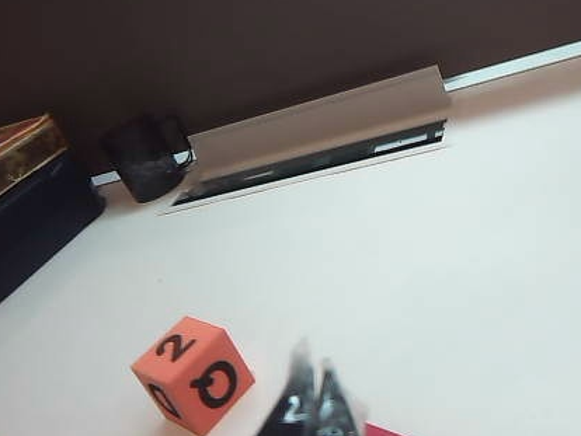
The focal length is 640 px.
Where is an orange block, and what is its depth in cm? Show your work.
Position in the image: (194, 375)
Endpoints: (158, 409), (232, 342)
Span in pixels = √((232 − 158)² + (409 − 342)²) = 100 px
Physical span ≈ 7.0 cm
Distance from the camera = focal length × physical span / span in pixels = 640 × 7.0 / 100 = 44.8 cm
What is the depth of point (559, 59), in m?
0.787
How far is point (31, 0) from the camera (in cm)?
85.1
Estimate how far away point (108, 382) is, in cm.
53.2
